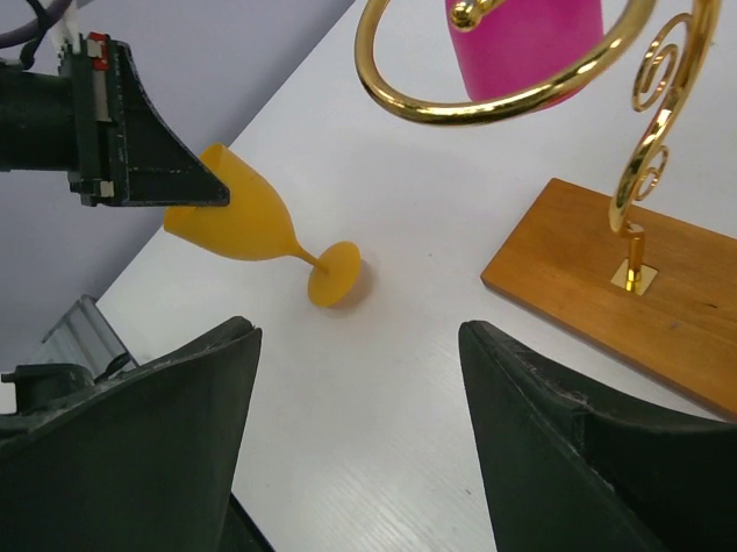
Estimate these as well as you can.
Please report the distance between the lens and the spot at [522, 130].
48.9cm

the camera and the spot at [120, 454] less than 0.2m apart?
yes

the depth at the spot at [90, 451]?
5.8cm

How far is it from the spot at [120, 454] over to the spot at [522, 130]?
50.4cm

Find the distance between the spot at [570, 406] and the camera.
7.9cm

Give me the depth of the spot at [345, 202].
54.9cm

